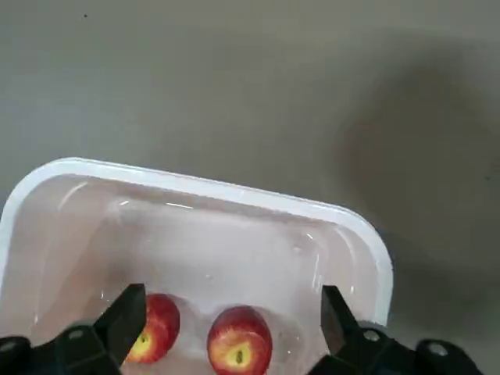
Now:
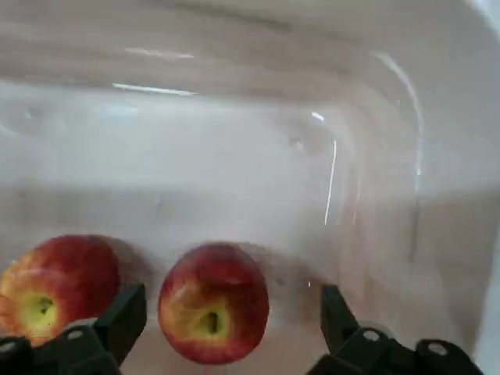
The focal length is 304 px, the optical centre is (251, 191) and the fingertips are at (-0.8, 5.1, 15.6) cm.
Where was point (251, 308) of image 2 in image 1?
[261, 349]
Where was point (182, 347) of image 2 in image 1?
[220, 370]
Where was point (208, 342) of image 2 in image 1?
[235, 369]
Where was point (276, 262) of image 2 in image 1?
[278, 322]
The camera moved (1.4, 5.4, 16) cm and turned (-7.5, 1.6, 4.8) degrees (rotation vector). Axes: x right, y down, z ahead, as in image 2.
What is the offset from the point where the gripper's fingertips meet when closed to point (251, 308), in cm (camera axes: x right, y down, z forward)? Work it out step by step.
In image 1: (261, 349)
Lens distortion: small
Corrected for the turn = (261, 349) rotated by (7.5, -1.6, -4.8) degrees = (263, 300)
Shift in x = 263 − 251 = 12 px
Pixels from centre = 263 − 251 = 12 px
Depth = (focal length × move right − pixels from centre × move ahead) ÷ shift = (304 × 1.4 − 12 × 16) ÷ 12 = (425.6 − 192) ÷ 12 = 233.6 ÷ 12 = 19.5 cm
Right of the camera = (x − centre x) × depth ÷ focal length = (251 − 251) × 19.5 ÷ 304 = 0.0 cm
Down from the camera = (y − centre y) × depth ÷ focal length = (308 − 191) × 19.5 ÷ 304 = 7.5 cm
Offset = (right, down, depth) − fingertips = (0.0, 7.5, 19.5) − (-0.8, 5.1, 15.6) = (0.8, 2.4, 3.9) cm
Is that point where the fingertips would close? no
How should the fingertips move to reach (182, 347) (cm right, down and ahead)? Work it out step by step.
In image 1: (220, 370)
Lens distortion: small
Corrected for the turn = (220, 370) rotated by (7.5, -1.6, -4.8) degrees = (226, 323)
Shift in x = 226 − 182 = 44 px
Pixels from centre = 226 − 251 = -25 px
Depth = (focal length × move right − pixels from centre × move ahead) ÷ shift = (304 × 1.4 − (-25) × 16) ÷ 44 = (425.6 − (-400)) ÷ 44 = 825.6 ÷ 44 = 18.8 cm
Right of the camera = (x − centre x) × depth ÷ focal length = (182 − 251) × 18.8 ÷ 304 = -4.3 cm
Down from the camera = (y − centre y) × depth ÷ focal length = (347 − 191) × 18.8 ÷ 304 = 9.6 cm
Offset = (right, down, depth) − fingertips = (-4.3, 9.6, 18.8) − (-0.8, 5.1, 15.6) = (-3.5, 4.5, 3.2) cm
Is that point where the fingertips would close? no
